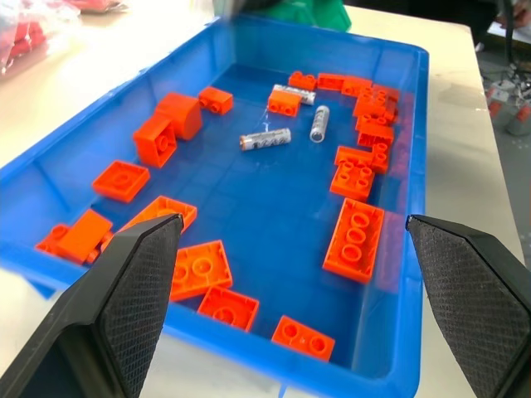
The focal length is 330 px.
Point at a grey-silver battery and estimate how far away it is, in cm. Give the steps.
Location: (277, 137)
Opposite edges: (239, 144), (290, 135)
Apparent size = sqrt((290 - 239)^2 + (144 - 135)^2) = 52 px
True size ≈ 4.6 cm
Distance from the camera = focal length * true size / apparent size = 330 * 4.6 / 52 = 29.2 cm
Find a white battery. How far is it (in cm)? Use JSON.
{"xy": [307, 95], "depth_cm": 33.6}
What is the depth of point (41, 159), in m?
0.192
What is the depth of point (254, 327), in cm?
18.4
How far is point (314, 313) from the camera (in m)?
0.193
